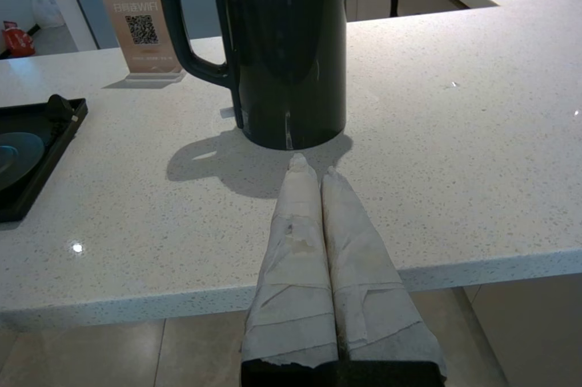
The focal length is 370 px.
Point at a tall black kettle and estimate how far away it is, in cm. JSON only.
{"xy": [281, 73], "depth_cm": 38.1}
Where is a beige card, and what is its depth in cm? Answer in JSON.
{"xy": [144, 29], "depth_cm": 56.9}
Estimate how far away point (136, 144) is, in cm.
47.9
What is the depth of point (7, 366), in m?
1.148
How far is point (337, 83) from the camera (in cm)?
41.4
